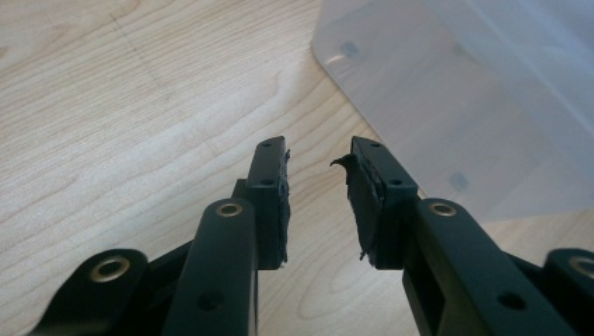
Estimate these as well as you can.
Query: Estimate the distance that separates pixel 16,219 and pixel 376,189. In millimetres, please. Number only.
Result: 177
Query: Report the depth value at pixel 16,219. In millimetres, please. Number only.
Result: 152
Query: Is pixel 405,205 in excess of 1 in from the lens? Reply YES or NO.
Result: YES
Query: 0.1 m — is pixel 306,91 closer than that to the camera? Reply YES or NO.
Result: NO
